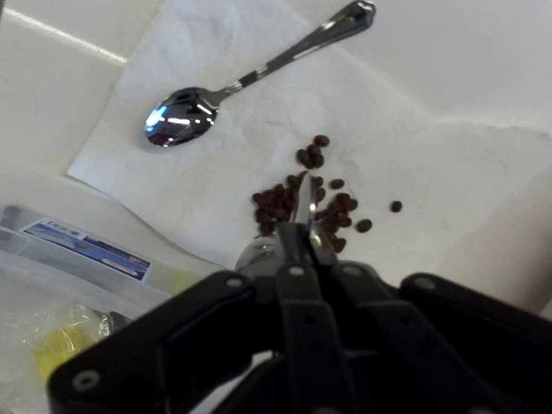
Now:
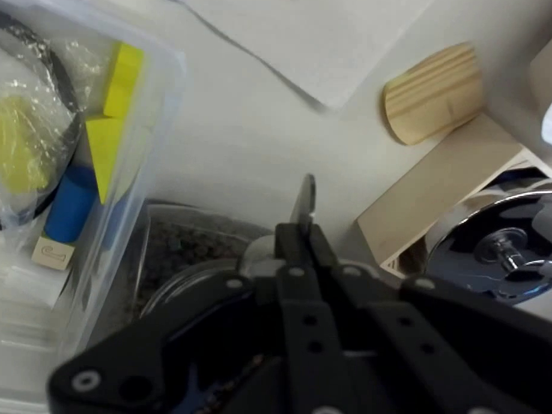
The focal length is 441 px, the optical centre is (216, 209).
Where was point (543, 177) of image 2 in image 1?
out of view
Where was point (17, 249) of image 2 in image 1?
out of view
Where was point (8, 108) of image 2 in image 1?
[68, 345]
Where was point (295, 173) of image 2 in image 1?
hidden
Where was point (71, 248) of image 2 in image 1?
out of view
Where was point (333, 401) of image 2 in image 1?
on the gripper
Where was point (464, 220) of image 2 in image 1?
out of view
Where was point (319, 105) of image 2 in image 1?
hidden
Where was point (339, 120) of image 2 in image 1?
hidden
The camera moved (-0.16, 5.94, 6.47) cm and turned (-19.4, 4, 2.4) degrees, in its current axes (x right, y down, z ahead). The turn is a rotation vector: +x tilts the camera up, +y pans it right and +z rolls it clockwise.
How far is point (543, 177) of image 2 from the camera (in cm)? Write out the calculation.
In image 1: out of view, so can't triangulate
Depth ≈ 30.7 cm
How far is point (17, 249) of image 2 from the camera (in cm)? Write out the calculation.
In image 1: out of view, so can't triangulate
Depth ≈ 39.7 cm
